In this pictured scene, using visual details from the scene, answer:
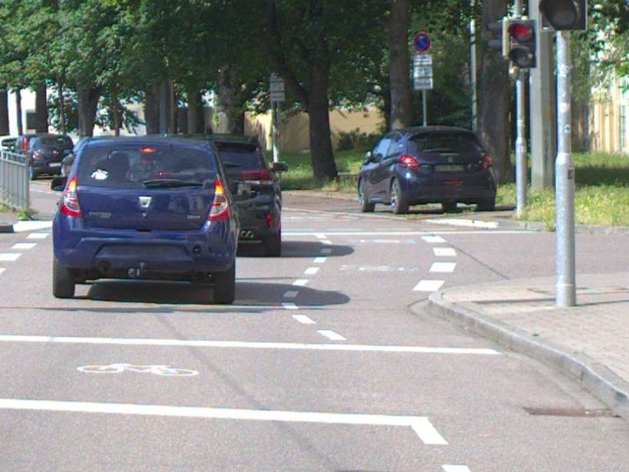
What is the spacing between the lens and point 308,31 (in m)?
75.9

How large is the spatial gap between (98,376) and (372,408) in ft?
6.49

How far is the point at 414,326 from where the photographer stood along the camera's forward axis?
2451 centimetres

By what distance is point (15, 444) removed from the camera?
14620 millimetres

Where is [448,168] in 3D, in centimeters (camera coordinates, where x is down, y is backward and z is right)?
(-110, -4966, 221)

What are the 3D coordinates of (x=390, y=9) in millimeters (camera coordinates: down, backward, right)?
(-4979, -66362, 1678)

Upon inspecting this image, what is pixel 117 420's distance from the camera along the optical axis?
15.7 m

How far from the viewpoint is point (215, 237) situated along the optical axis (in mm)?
27030

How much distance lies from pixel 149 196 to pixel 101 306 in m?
1.84

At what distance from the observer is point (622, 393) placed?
734 inches

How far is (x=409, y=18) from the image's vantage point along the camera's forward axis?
66275 mm

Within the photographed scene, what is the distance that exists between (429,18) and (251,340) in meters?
44.6

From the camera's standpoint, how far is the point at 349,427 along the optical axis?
15.8m

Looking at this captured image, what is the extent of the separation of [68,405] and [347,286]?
13740 millimetres

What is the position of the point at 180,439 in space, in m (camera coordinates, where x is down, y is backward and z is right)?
(1.00, -14.83, -0.66)

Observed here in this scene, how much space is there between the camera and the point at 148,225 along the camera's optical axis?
89.0ft

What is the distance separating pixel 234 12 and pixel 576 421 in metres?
55.8
